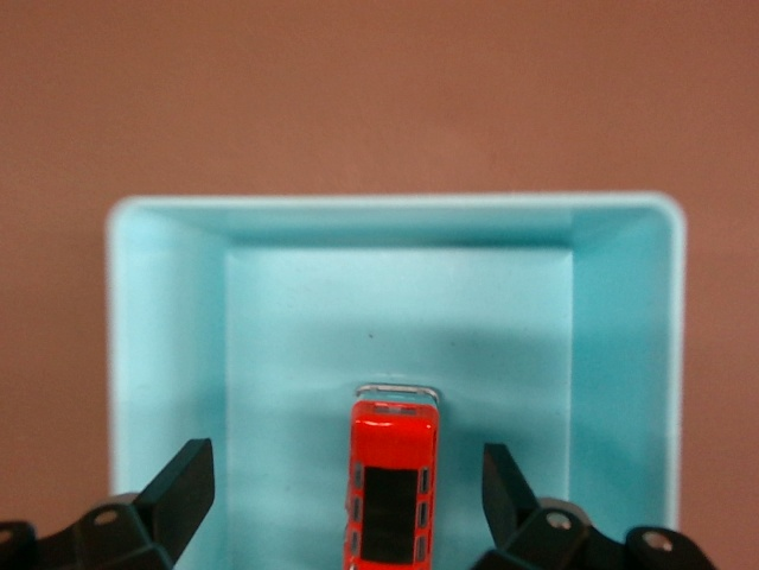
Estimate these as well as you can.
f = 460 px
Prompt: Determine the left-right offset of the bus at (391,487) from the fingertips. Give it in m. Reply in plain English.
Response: Estimate: 0.016 m right.

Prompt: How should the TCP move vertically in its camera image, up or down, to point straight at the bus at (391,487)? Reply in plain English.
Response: Shift down.

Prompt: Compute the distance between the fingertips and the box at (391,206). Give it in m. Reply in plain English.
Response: Estimated at 0.105 m.

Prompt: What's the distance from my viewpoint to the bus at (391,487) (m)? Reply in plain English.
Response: Roughly 0.234 m.

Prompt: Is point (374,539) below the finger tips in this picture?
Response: Yes.

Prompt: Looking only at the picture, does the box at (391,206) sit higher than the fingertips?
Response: Yes.

